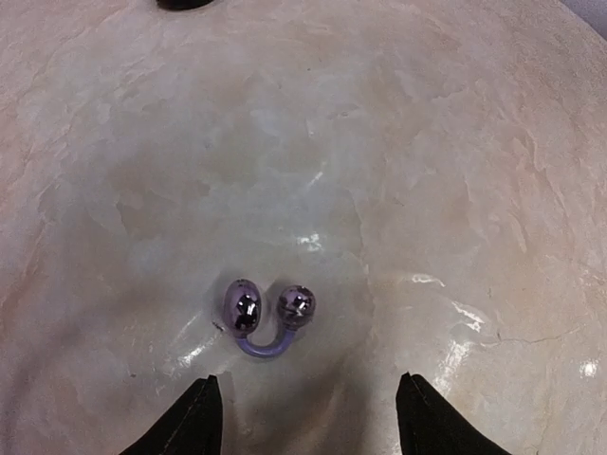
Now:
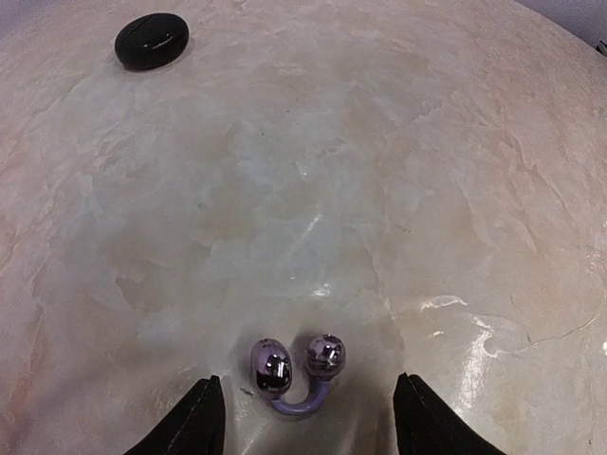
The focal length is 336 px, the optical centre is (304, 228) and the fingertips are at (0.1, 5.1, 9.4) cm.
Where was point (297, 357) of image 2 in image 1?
[269, 302]
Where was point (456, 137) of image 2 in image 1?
[470, 125]
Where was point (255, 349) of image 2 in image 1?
[231, 287]
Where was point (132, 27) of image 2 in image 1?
out of view
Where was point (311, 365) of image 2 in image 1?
[280, 312]
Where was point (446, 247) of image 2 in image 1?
[435, 228]
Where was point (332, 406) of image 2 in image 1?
[294, 354]
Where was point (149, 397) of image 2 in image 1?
[128, 317]
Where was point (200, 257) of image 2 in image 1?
[198, 194]
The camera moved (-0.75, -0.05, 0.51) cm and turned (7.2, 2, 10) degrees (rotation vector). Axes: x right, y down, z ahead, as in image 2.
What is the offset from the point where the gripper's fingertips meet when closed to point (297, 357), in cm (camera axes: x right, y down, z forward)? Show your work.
Same point in image 1: (269, 302)
Lens distortion: small
Without the rotation = (269, 302) rotated by (-7.2, -2, -10) degrees = (273, 354)
Shift in x = 273 - 297 = -24 px
Pixels from centre = 273 - 304 = -31 px
Depth = (focal length · move right - pixels from centre · move ahead) / shift = (336 · (-0.75) - (-31) · 0.51) / (-24) = (-252 - (-15.81)) / (-24) = -236.19 / (-24) = 9.8 cm
Right of the camera ≈ -0.2 cm
Down from the camera ≈ 4.0 cm
From the fingertips = (right, down, depth) - fingertips = (-0.2, 4.0, 9.8) - (0.1, 5.1, 9.4) = (-0.3, -1.1, 0.4) cm
Between the fingers? maybe
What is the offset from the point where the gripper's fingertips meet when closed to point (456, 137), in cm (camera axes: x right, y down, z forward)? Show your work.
Same point in image 1: (470, 125)
Lens distortion: too large to triangulate
Depth ≈ 16.6 cm
Right of the camera ≈ 8.3 cm
Down from the camera ≈ -4.9 cm
From the fingertips = (right, down, depth) - fingertips = (8.3, -4.9, 16.6) - (0.1, 5.1, 9.4) = (8.2, -10.0, 7.2) cm
Between the fingers? no
